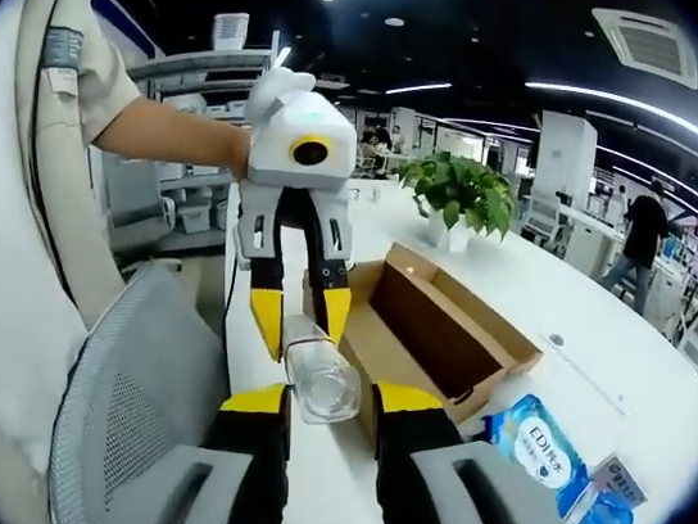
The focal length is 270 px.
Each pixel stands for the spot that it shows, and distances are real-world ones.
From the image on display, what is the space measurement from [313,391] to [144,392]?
197 millimetres

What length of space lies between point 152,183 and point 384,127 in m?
5.787

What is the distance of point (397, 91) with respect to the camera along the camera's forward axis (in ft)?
18.304

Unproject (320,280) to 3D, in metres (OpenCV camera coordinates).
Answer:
(-0.021, 0.013, 0.192)

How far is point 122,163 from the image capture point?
145.9cm

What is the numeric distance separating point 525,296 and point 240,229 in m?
0.679

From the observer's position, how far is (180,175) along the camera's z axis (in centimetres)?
200.7

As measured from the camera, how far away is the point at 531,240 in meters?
3.062

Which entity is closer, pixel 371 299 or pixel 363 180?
pixel 371 299

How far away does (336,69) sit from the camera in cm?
472.5

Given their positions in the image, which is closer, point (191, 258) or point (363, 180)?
point (363, 180)

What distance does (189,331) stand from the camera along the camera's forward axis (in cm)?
29.1

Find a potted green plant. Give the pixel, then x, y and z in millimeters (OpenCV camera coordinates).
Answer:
(465, 194), at (318, -183, 673)

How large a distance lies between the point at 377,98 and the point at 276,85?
7.057 m

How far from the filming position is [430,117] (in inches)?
231.85

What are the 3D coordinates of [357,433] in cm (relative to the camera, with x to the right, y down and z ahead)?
(1.3, 19.8, 26.7)

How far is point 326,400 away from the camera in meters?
0.105

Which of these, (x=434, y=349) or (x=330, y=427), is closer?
(x=330, y=427)
